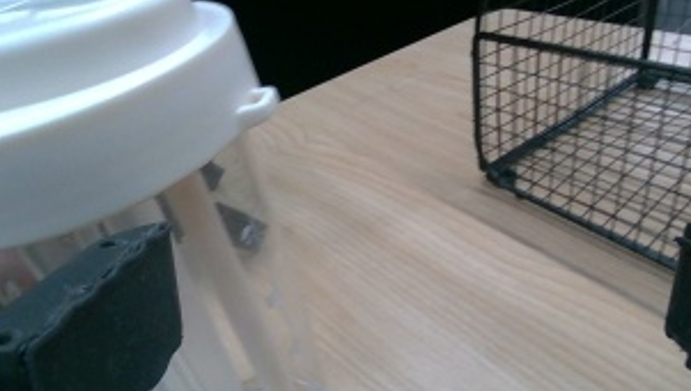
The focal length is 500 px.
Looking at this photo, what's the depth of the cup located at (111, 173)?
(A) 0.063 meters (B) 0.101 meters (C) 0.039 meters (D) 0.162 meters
B
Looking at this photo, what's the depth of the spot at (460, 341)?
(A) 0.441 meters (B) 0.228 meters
B
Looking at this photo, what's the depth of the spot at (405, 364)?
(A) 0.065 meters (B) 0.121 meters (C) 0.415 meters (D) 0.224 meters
D
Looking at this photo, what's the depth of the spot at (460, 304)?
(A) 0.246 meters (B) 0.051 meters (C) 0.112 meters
A
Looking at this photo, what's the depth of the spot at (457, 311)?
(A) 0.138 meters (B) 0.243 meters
B
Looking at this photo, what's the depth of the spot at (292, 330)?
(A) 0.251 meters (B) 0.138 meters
A
